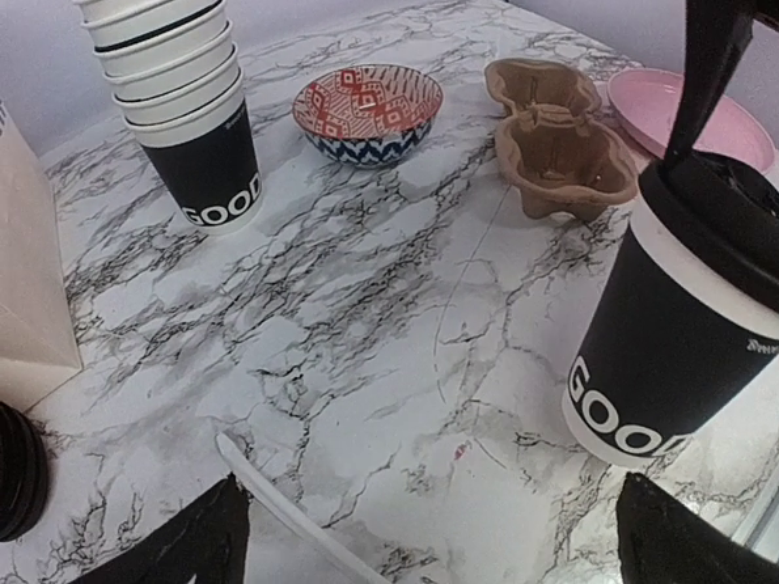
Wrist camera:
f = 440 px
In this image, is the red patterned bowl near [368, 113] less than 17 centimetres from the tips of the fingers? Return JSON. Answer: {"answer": false}
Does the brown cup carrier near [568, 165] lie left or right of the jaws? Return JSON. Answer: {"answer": "right"}
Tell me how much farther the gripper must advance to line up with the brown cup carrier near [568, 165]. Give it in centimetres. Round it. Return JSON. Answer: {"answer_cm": 29}
